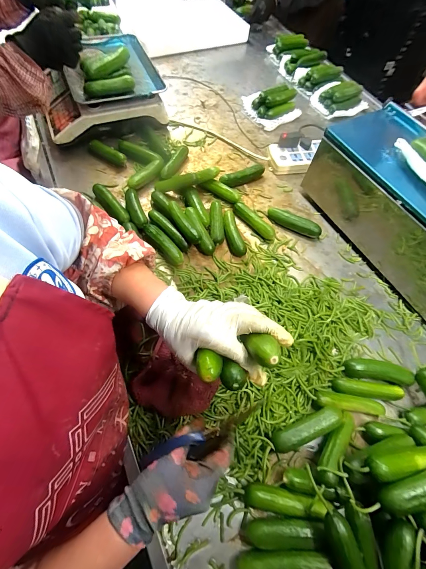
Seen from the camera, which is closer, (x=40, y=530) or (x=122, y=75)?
(x=40, y=530)

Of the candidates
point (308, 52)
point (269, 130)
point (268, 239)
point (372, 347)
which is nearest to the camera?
point (372, 347)

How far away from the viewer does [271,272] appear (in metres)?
0.57

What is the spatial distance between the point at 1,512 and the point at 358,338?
1.827 ft

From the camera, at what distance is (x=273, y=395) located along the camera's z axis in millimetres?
448

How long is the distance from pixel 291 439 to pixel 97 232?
418mm

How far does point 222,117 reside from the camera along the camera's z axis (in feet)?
2.71

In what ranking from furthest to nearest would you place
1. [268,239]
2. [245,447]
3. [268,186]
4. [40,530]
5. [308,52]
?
[308,52] → [268,186] → [268,239] → [245,447] → [40,530]

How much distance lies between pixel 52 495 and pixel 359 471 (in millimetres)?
360

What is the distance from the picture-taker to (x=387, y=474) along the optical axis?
336 mm

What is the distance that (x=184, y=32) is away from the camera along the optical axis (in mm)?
1186

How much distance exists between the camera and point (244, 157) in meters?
0.75

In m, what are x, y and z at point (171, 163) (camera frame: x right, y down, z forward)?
(-0.110, -0.315, 0.675)

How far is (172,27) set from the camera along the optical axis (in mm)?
1189

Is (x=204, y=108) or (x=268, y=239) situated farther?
(x=204, y=108)

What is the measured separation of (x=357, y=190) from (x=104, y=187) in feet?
2.17

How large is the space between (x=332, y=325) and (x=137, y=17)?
5.125 feet

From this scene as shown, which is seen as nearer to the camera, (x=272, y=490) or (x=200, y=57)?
(x=272, y=490)

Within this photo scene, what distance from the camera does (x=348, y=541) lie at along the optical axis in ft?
1.06

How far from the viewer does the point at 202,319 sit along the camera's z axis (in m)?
0.31

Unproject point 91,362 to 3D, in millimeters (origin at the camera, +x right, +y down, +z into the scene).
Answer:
(-120, 76, 254)

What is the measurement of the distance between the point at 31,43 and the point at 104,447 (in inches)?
29.93

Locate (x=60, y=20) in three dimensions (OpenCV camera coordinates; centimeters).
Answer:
(-31.6, -54.4, 52.7)
